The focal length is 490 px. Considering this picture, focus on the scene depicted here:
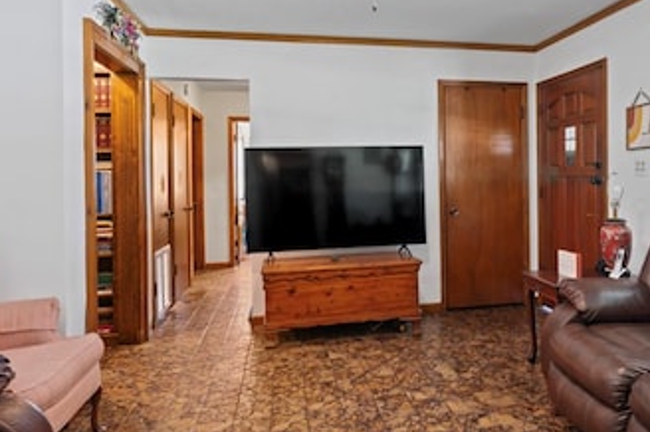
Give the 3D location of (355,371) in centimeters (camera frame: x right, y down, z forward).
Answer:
(24, 98, 324)

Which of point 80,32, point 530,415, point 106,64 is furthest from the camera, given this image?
point 106,64

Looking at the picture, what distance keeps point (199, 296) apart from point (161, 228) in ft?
3.70

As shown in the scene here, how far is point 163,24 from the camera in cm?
406

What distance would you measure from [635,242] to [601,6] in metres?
1.75

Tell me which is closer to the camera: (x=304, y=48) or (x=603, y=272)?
(x=603, y=272)

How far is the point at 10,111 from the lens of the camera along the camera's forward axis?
9.13ft

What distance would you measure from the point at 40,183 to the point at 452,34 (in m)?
3.19

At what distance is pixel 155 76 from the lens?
418cm

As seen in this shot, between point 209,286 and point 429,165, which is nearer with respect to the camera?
point 429,165

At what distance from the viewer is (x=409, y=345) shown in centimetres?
364

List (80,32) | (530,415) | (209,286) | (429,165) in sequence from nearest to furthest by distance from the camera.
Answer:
1. (530,415)
2. (80,32)
3. (429,165)
4. (209,286)

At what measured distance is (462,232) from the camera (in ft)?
14.4

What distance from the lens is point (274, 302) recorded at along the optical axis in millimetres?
3805

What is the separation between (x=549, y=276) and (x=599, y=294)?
0.74m

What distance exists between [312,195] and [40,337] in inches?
81.0

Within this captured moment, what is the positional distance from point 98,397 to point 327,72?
2871mm

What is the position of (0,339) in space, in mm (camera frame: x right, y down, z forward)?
(-1405, 532, 2491)

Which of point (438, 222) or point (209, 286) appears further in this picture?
point (209, 286)

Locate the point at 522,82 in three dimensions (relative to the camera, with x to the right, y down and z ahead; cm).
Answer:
(191, -129, 435)

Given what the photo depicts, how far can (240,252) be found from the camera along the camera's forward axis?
727 centimetres

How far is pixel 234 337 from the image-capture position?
4065mm

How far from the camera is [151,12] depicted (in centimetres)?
377
